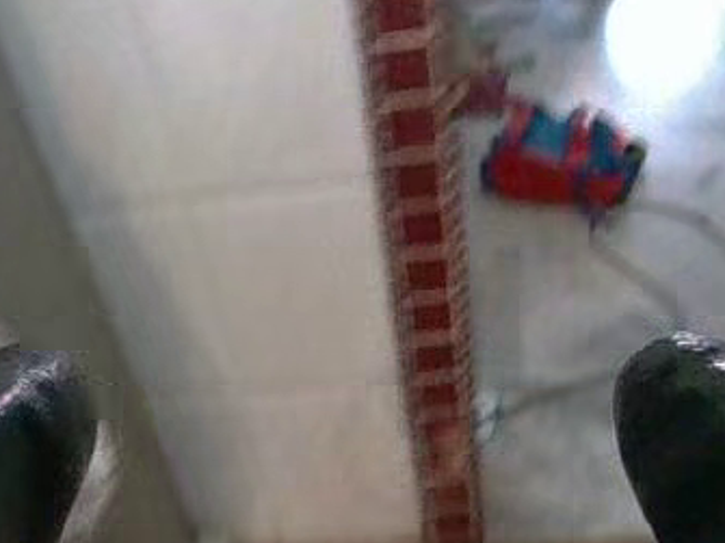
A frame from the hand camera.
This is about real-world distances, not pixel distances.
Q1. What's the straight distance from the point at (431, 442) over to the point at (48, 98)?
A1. 19.5 inches

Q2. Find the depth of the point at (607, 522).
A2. 39.4 inches

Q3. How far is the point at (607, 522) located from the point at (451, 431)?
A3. 9.6 inches

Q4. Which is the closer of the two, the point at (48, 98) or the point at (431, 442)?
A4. the point at (48, 98)

